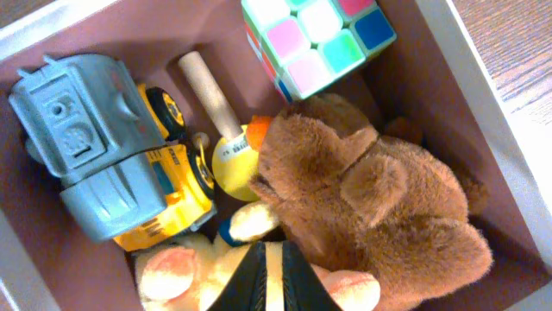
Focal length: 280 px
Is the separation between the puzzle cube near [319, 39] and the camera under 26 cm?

yes

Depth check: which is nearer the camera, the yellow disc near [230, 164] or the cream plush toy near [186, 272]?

That would be the cream plush toy.

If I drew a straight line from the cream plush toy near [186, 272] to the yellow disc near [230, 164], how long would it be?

Straight line: 6.6 cm.

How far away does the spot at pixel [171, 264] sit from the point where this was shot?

Roughly 13.7 cm.

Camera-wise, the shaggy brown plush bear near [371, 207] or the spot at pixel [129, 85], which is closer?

It looks like the shaggy brown plush bear near [371, 207] is nearer.

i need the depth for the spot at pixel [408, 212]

Depth: 10.6 cm.

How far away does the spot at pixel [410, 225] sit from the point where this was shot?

Somewhere near 10.5 cm.

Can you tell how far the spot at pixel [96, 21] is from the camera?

That's 11.5 cm.

